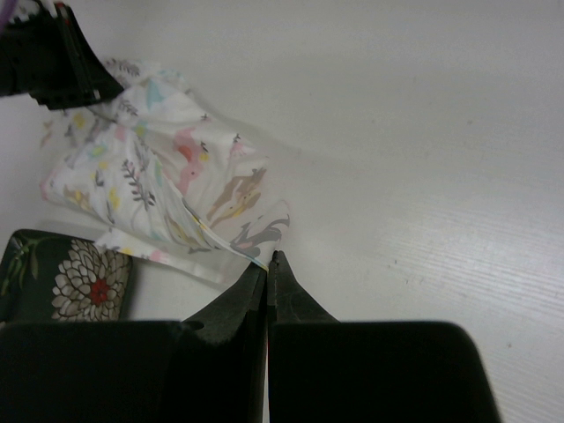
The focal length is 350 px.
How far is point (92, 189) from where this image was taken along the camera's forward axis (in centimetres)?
37.3

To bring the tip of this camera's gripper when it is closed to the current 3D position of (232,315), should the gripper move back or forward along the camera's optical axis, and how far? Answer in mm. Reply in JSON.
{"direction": "back", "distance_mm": 69}

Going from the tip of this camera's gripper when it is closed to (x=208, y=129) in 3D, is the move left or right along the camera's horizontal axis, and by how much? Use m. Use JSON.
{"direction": "left", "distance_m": 0.071}

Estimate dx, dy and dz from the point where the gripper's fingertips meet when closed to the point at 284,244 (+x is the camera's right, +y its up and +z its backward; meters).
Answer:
(0.006, -0.010, -0.184)

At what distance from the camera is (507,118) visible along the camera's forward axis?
0.982 feet

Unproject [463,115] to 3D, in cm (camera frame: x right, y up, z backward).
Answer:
(16.2, 8.9, -31.1)

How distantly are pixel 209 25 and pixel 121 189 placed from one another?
9.61 inches

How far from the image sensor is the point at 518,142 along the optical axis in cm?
29.1

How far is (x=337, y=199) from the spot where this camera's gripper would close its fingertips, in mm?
190

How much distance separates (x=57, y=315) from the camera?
15.18 inches

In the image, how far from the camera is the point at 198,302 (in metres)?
0.34

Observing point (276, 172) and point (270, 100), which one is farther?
point (270, 100)

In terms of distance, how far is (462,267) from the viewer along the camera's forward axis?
280 mm

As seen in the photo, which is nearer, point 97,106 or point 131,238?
point 131,238

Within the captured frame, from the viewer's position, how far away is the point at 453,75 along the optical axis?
12.77 inches

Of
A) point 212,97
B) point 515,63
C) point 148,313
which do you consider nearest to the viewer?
point 515,63

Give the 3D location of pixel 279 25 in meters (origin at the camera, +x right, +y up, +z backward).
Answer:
(-0.005, 0.221, -0.406)

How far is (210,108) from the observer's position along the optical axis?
40.5 cm

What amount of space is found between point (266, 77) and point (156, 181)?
0.562 feet

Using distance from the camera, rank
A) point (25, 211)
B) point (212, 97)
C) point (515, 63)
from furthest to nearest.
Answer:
point (25, 211), point (212, 97), point (515, 63)

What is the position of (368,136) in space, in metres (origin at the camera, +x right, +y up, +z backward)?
(0.082, 0.075, -0.334)

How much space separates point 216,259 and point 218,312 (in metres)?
0.25

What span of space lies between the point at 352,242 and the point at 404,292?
0.06 meters

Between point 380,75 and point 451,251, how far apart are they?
0.611 feet

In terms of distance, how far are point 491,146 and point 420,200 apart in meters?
0.07

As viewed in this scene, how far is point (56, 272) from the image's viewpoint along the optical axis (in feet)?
1.31

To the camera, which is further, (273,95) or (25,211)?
(25,211)
